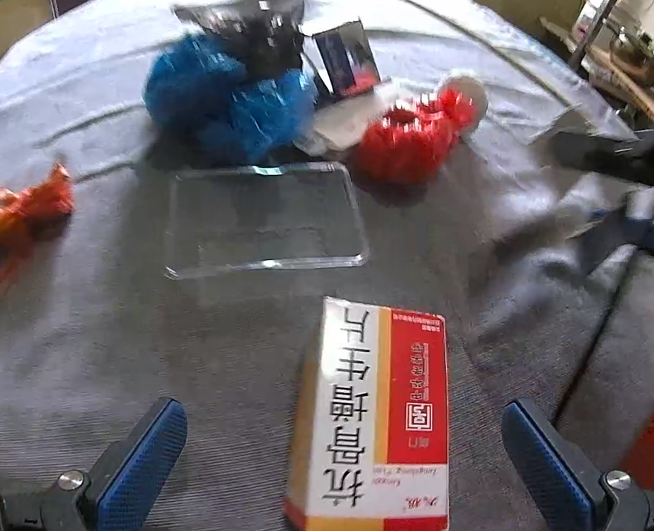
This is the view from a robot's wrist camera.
Q: Not the pixel distance, the real one: how far is point column 104, row 492 from point column 259, row 217? Answer in inches. Number only.
A: 6.4
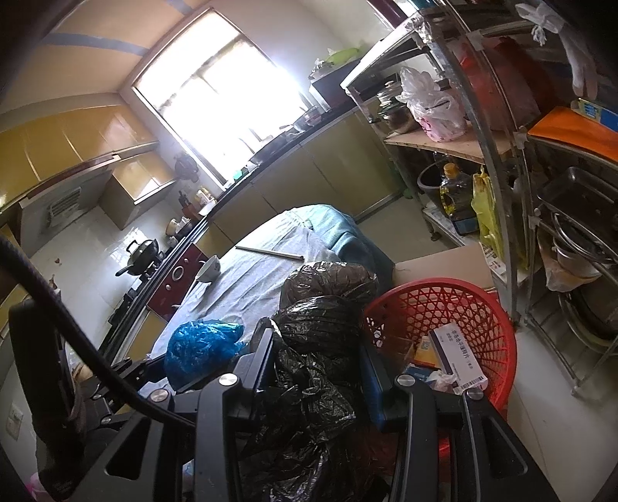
Q: Not the pixel distance, the real one: how far is point column 429, row 84 from point column 511, row 261? Answer in inches. Number only.
A: 19.8
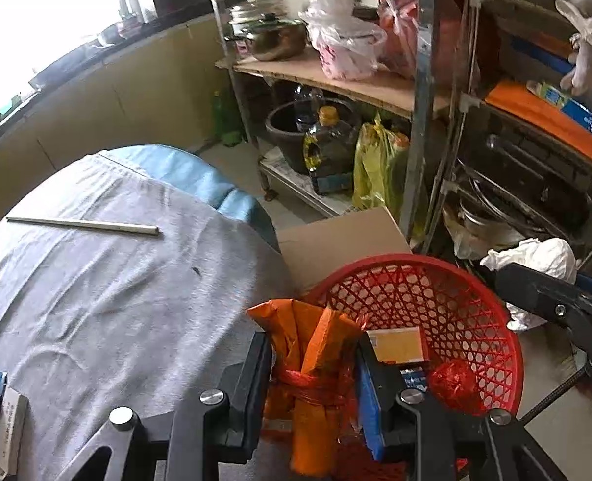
Q: Not the pixel distance, the real one: how far is point column 476, row 419 from point column 259, row 351? Answer in inches. Number only.
A: 3.0
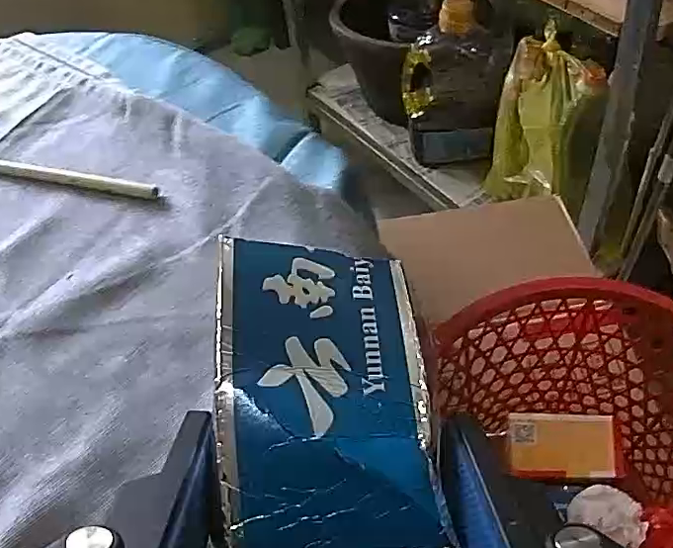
Q: Not the pixel distance, the real one: how far is point column 232, row 536 from point column 651, row 364? Answer in inches. Number only.
A: 13.5
